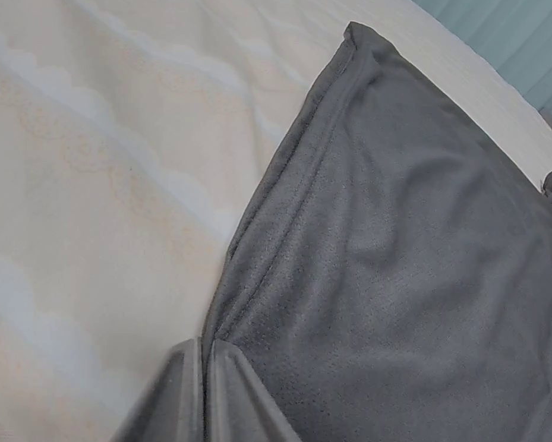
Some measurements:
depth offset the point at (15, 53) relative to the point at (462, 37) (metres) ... -1.195
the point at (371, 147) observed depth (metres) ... 0.202
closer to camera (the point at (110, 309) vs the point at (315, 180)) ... point at (110, 309)
